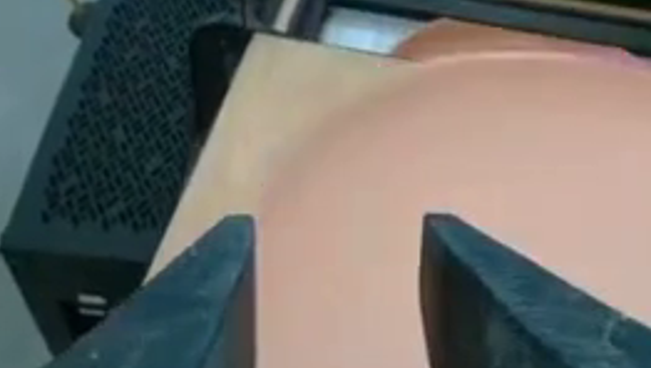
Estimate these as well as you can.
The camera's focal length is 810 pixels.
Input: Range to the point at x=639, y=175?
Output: 8.6 in
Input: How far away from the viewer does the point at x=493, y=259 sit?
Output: 3.6 in
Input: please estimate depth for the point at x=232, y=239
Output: 3.8 in
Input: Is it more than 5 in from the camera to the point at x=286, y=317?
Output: yes
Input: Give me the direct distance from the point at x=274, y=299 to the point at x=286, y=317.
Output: 0.2 in
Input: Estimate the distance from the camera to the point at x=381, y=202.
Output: 8.3 in
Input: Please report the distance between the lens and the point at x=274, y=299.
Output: 7.7 in
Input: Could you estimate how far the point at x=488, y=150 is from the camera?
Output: 8.7 in
